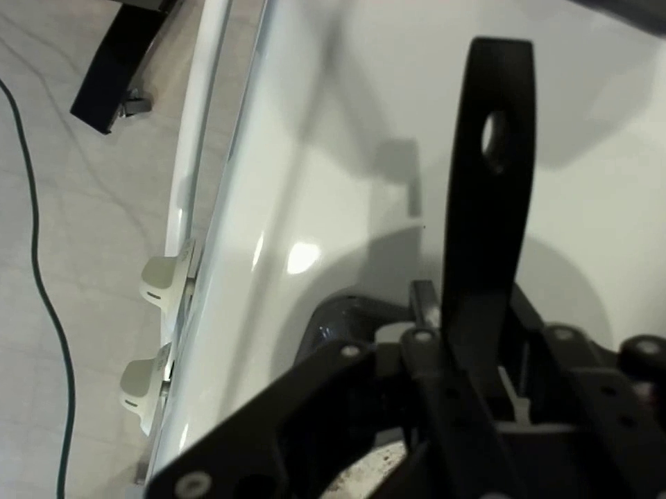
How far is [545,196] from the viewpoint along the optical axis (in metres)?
0.216

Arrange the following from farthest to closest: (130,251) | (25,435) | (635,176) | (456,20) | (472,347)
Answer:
1. (25,435)
2. (130,251)
3. (635,176)
4. (456,20)
5. (472,347)

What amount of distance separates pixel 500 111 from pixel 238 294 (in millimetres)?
149

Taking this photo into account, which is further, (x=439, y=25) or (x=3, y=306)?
(x=3, y=306)

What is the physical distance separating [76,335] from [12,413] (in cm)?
32.2

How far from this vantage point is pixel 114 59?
0.961 metres

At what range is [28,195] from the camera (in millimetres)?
1208

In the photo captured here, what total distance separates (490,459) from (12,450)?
5.756 feet

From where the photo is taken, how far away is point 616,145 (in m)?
0.208

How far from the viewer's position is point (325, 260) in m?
0.226

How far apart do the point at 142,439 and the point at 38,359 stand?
346 mm

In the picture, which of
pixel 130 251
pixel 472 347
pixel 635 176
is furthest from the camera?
pixel 130 251

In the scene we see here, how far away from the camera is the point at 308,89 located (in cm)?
19.7

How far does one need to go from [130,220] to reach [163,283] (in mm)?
1013

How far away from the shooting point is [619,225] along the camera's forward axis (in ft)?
0.723

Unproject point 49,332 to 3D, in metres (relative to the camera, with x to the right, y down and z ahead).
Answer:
(-0.710, 0.210, 1.346)

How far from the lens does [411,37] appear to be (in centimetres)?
19.3

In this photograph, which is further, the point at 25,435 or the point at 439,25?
the point at 25,435

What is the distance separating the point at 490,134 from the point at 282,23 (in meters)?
0.105

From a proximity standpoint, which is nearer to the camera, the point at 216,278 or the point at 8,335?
the point at 216,278

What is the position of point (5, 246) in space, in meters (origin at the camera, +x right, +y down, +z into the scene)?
(-0.760, -0.007, 1.258)

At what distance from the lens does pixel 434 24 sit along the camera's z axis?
0.191 m

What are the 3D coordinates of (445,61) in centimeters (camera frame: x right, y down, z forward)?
(4.4, -7.4, 19.6)
